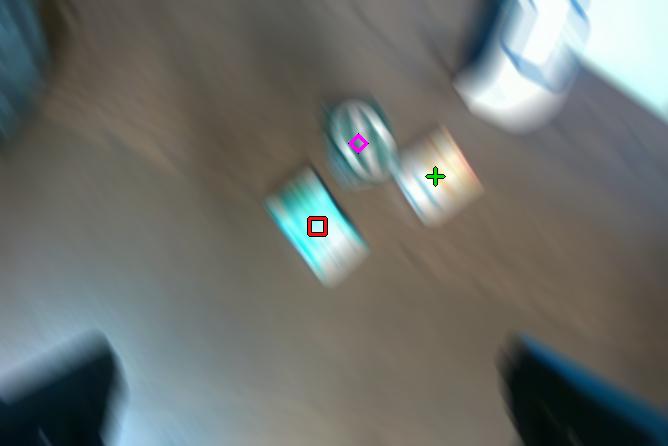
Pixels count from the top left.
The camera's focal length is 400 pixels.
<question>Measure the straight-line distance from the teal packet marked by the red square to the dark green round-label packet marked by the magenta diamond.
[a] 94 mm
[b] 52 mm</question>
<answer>a</answer>
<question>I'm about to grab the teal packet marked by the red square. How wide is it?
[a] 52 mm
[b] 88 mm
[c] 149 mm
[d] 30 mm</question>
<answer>a</answer>
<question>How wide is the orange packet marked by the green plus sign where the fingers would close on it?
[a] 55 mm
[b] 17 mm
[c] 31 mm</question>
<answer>a</answer>
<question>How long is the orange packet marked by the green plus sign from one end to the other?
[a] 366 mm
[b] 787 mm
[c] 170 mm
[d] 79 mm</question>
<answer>d</answer>
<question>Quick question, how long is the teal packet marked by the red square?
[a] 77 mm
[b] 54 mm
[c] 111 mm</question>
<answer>a</answer>
